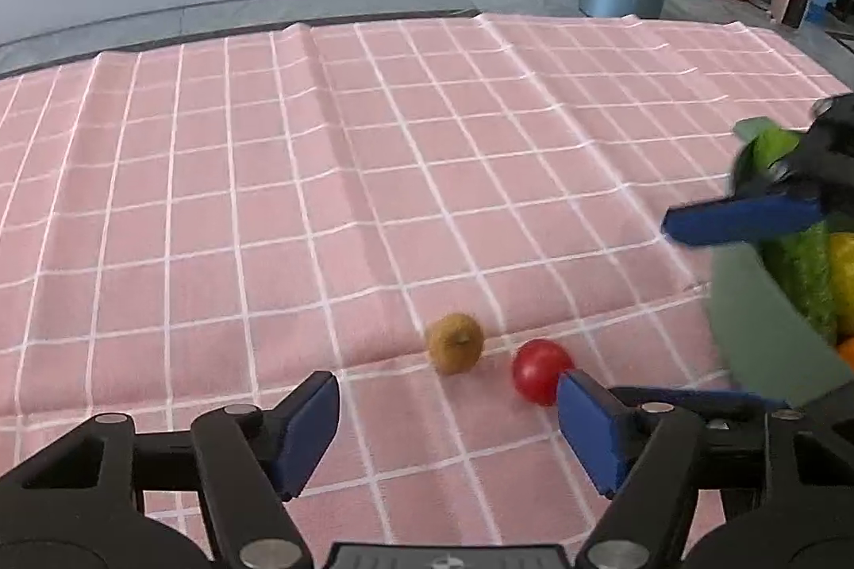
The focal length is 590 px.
How about the small brown fruit near (454,340), does it exceed 11 mm across? Format: JSON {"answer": true}
Estimate the camera's range to the pink checked cloth. [millimetres] Format: JSON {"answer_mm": 293}
What's the distance to the small brown fruit near (454,340) from the camera position? [millimetres] Format: JSON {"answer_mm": 244}
